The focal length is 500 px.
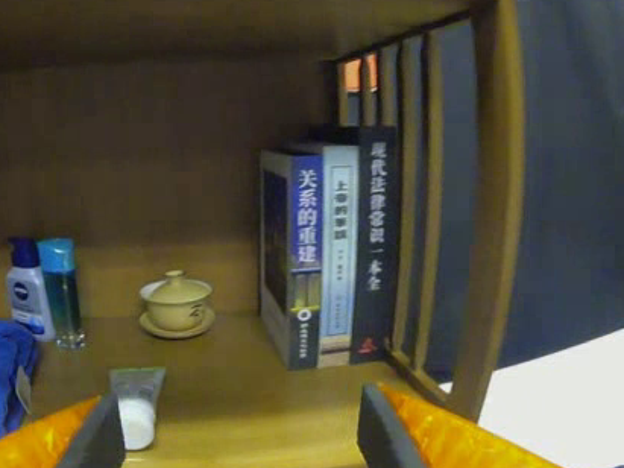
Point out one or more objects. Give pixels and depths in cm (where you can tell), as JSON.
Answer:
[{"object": "white cap", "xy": [135, 404]}, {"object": "white box", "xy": [621, 397], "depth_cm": 66.2}, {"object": "lidded tea cup", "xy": [176, 301], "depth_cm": 57.5}]

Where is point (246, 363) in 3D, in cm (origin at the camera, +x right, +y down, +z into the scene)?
(-7.2, 17.4, 55.9)

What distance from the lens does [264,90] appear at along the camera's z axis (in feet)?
1.94

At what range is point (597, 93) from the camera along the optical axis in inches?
43.34

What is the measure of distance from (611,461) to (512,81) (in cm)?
58.1

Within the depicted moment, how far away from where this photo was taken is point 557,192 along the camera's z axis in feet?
4.01

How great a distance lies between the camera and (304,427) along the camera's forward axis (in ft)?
1.44

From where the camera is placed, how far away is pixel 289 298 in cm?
50.4

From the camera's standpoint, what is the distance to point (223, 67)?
571 millimetres

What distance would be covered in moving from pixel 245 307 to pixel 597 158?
3.300 feet

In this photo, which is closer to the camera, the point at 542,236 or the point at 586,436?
the point at 586,436

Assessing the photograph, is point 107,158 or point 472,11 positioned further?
point 107,158

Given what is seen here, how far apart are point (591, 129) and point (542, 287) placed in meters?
0.50

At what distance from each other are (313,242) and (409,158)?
0.14 m

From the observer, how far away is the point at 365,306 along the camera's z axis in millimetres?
531

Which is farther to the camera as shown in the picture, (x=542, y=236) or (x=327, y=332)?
(x=542, y=236)

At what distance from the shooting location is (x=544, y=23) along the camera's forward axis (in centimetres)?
120.2

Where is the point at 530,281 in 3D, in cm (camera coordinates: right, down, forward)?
(61.5, 15.9, 129.7)
